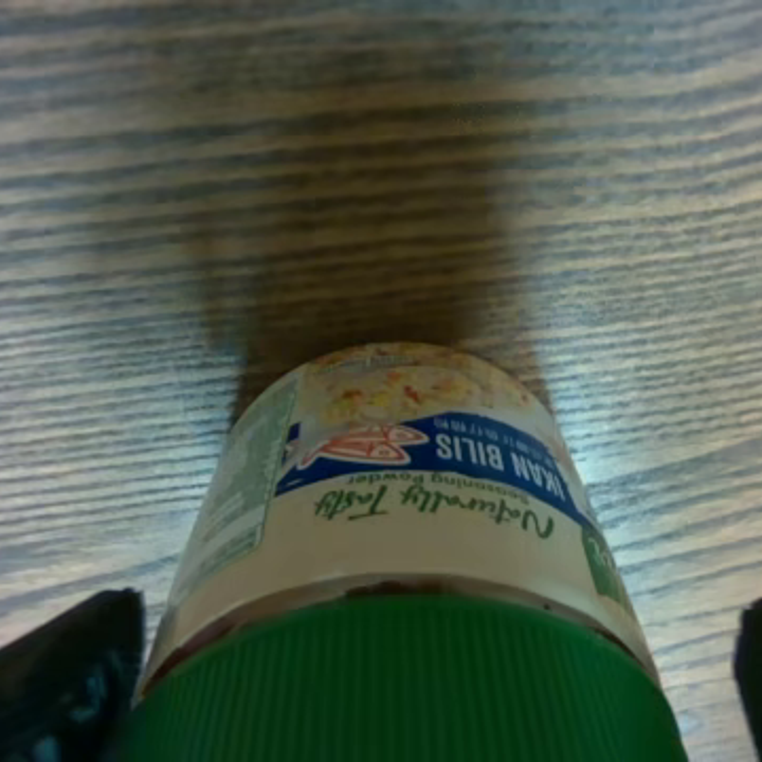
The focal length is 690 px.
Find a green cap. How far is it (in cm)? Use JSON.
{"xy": [382, 678], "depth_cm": 6.1}
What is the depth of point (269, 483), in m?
0.091
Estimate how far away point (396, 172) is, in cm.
10.9
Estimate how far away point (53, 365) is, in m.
0.120
